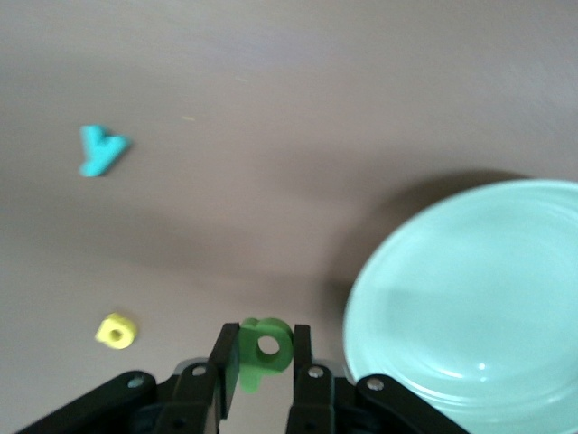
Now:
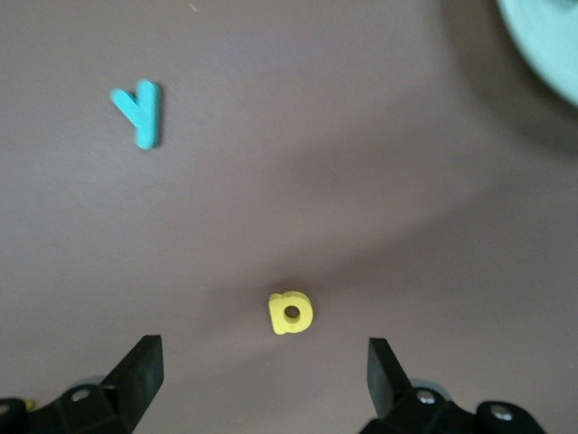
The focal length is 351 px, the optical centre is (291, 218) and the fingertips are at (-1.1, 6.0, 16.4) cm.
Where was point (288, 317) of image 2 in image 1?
[112, 335]
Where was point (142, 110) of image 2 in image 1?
[103, 151]
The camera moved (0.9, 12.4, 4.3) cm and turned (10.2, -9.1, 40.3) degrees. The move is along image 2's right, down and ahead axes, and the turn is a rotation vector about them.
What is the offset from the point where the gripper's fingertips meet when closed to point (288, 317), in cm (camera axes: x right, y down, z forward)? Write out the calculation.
Same point in image 1: (112, 335)
Lens distortion: small
With the camera's turn undone = (112, 335) rotated by (-10.2, 9.1, -40.3) degrees = (302, 475)
Parallax in y = 475 - 317 = 158 px
Pixels from centre = 475 - 218 = 257 px
Depth = (focal length · move down - pixels from centre · move ahead) / parallax = (351 · 12.4 - 257 · 4.3) / 158 = (4352.4 - 1105.1) / 158 = 3247.3 / 158 = 20.6 cm
Right of the camera = (x - centre x) · depth / focal length = (288 - 291) · 20.6 / 351 = -0.2 cm
Down from the camera = (y - centre y) · depth / focal length = (317 - 218) · 20.6 / 351 = 5.8 cm
Offset = (right, down, depth) - fingertips = (-0.2, 5.8, 20.6) - (-1.1, 6.0, 16.4) = (0.9, -0.2, 4.2) cm
If I closed now, would that point be between the fingertips? no
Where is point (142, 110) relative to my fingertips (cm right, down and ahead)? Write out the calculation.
Same point in image 1: (103, 151)
Lens distortion: small
With the camera's turn undone = (103, 151) rotated by (-10.2, 9.1, -40.3) degrees = (186, 323)
Parallax in y = 323 - 110 = 213 px
Pixels from centre = 323 - 218 = 105 px
Depth = (focal length · move down - pixels from centre · move ahead) / parallax = (351 · 12.4 - 105 · 4.3) / 213 = (4352.4 - 451.5) / 213 = 3900.9 / 213 = 18.3 cm
Right of the camera = (x - centre x) · depth / focal length = (142 - 291) · 18.3 / 351 = -7.8 cm
Down from the camera = (y - centre y) · depth / focal length = (110 - 218) · 18.3 / 351 = -5.6 cm
Offset = (right, down, depth) - fingertips = (-7.8, -5.6, 18.3) - (-1.1, 6.0, 16.4) = (-6.7, -11.6, 1.9) cm
If I closed now, would that point be between the fingertips? no
